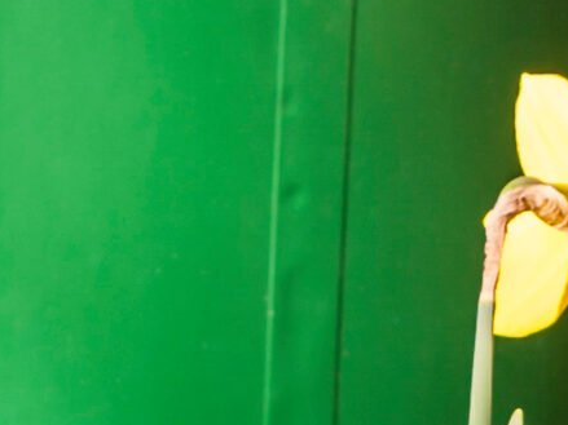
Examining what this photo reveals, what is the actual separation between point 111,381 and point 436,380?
5.2 inches

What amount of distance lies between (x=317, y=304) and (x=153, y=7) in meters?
0.14

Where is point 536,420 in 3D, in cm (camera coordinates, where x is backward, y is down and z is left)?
(-83, 9, -11)

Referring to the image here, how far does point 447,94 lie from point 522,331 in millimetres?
147

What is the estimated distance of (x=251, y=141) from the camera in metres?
0.73

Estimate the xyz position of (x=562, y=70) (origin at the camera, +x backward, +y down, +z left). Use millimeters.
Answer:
(-746, -54, -106)

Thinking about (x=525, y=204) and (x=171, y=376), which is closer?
(x=525, y=204)

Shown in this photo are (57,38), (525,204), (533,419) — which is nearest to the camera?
(525,204)

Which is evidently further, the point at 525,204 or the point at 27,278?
the point at 27,278

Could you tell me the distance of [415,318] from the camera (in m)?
0.78

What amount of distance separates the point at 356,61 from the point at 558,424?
8.3 inches

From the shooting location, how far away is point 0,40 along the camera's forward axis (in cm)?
71

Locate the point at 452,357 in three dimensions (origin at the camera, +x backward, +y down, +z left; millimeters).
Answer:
(-799, 59, -69)

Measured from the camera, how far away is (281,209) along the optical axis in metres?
0.74

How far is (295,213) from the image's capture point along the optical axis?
29.4 inches

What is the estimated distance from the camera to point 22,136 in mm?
725

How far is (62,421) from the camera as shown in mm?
795

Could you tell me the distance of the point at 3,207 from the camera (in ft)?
2.44

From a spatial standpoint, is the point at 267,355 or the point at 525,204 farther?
the point at 267,355

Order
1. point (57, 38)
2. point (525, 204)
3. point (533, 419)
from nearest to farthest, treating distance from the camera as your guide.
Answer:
point (525, 204)
point (57, 38)
point (533, 419)

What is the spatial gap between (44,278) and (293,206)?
0.33 feet

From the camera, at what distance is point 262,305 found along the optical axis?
2.51 ft

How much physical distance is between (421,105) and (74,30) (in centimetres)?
13
